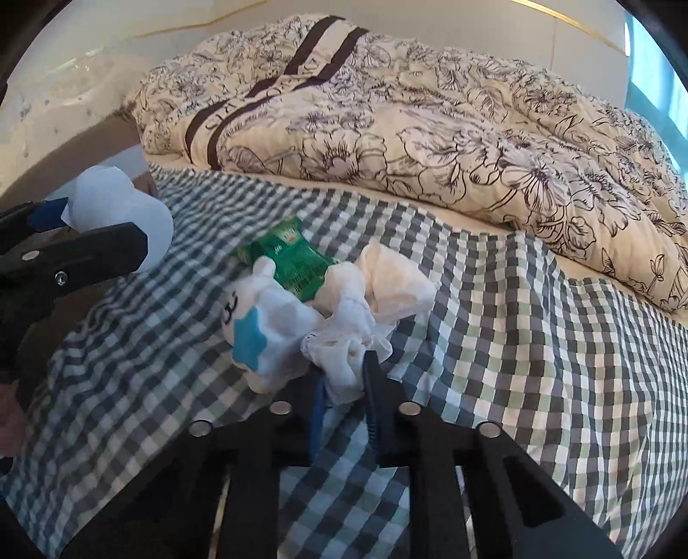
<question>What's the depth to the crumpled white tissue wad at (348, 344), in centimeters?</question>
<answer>10.9cm</answer>
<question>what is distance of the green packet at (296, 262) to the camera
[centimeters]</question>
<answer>16.6cm</answer>
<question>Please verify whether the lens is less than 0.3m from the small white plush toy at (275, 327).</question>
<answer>yes</answer>
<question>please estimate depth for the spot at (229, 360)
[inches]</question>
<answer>5.6in</answer>
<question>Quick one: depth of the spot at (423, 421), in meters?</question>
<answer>0.071m</answer>
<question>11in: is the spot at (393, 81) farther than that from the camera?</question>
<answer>yes</answer>
